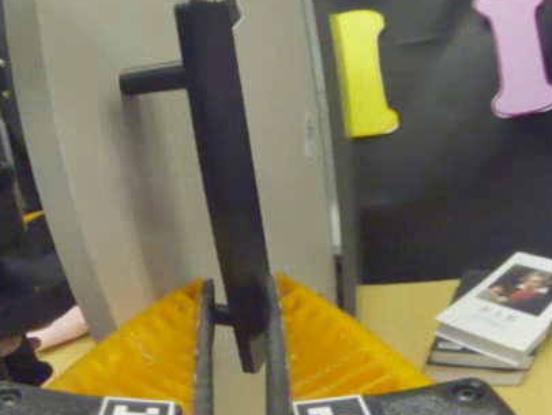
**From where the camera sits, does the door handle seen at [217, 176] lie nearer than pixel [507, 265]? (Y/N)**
Y

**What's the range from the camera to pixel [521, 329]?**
0.548 m

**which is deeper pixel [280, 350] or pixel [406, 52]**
Pixel [406, 52]

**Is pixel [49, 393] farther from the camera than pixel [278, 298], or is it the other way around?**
Pixel [278, 298]

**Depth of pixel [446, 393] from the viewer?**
0.079 m

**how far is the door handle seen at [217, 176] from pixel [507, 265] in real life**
0.737 m

